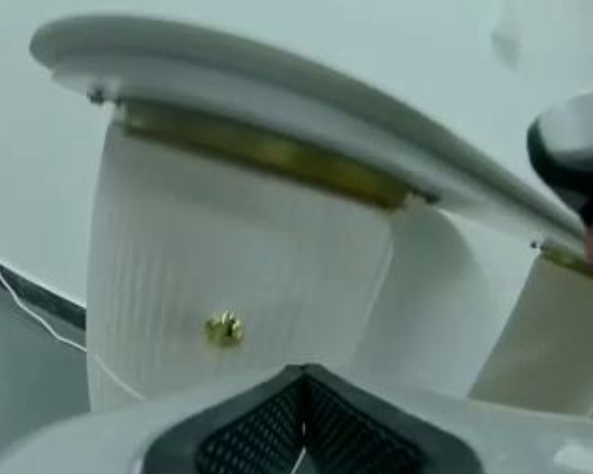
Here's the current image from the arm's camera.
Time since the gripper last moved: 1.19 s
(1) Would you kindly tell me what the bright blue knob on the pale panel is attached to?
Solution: The knob is actually gold-coloured, on the pale panel.
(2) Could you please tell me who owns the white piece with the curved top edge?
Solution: Sorry, the photo can't show that.
(3) What's the z-distance of the small brass knob at (223, 330) from the camera?
Solution: ~21.0 cm
(4) In three-dimensional space, how far apart are the small brass knob at (223, 330) and the tabletop at (258, 96)?
Solution: ~16.5 cm
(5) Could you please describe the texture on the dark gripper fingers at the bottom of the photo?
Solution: They have a grid-like pattern of small repeated bumps or holes.
(6) camera to the tabletop at (258, 96) distance pls
Solution: ~13.6 cm
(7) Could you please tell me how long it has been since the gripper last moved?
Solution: It has been 1.19 seconds since the gripper last moved.
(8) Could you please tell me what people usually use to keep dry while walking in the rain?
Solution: An umbrella or a raincoat.
(9) Out of pixel (264, 185) and pixel (514, 34), which is closer in?
Solution: Pixel (264, 185)
